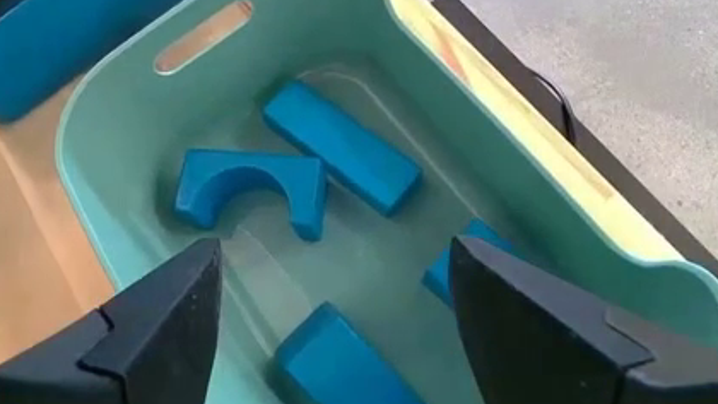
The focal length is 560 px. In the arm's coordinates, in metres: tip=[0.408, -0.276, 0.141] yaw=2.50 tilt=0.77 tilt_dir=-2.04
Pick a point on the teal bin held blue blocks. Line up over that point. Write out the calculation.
Teal bin held blue blocks: at (320, 163)
Where the gripper would land: (367, 334)
Offset right in the picture ~ -0.016 m
Offset up in the picture ~ 0.069 m
Picture right, in the arm's axes = (cos(yaw), sin(yaw)) = (cos(2.50), sin(2.50)) = (-0.801, 0.598)
Picture up, in the arm's axes = (-sin(yaw), cos(yaw)) = (-0.598, -0.801)
Move = offset right * picture right + offset up * picture up = -0.016 * (-0.801, 0.598) + 0.069 * (-0.598, -0.801) = (-0.028, -0.065) m
Target = tip + move = (0.408, -0.276) + (-0.028, -0.065) = (0.380, -0.341) m
Distance to move = sqrt((-0.028)**2 + (-0.065)**2) = 0.071 m
Lined up before the move (within 0.02 m)? 0.071 >= 0.02, so no
